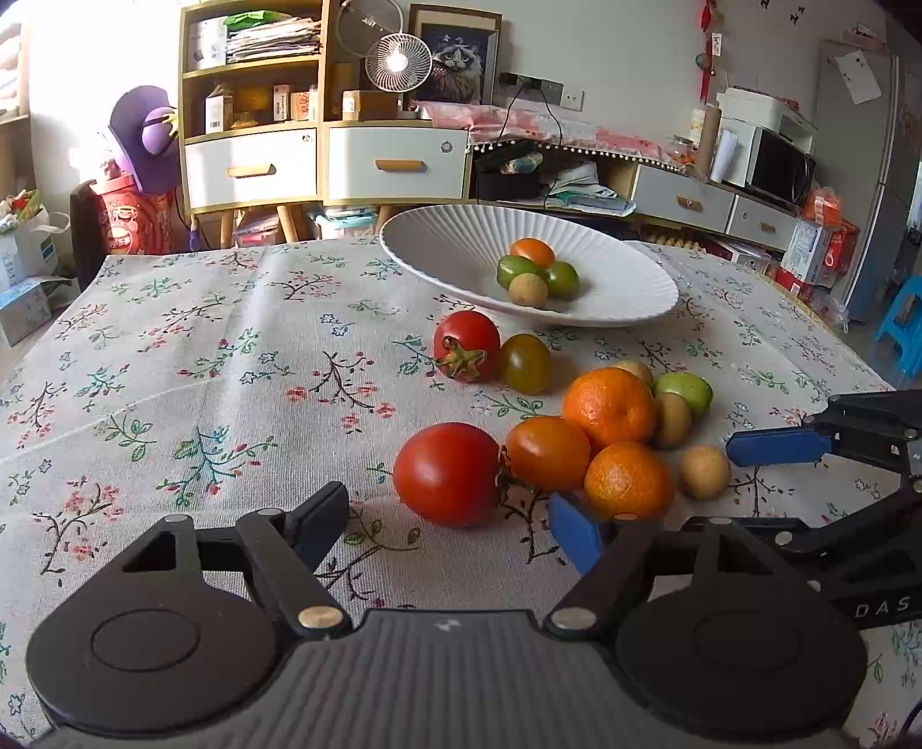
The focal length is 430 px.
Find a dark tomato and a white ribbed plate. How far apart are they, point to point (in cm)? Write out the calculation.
Dark tomato: pixel (446, 466), depth ~ 13.7 cm
White ribbed plate: pixel (453, 245), depth ~ 31.2 cm
Offset in the image plane ~ 13.6 cm
Depth offset = 31.2 - 13.7 = 17.5 cm
Distance = sqrt(offset in the image plane**2 + depth offset**2) = sqrt(13.6**2 + 17.5**2) = 22.2 cm
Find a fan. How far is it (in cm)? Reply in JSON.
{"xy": [398, 63], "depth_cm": 89.1}
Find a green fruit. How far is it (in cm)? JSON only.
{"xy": [690, 386], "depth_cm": 19.4}
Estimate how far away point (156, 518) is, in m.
0.136
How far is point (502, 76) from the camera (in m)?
1.060
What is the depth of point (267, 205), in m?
0.974
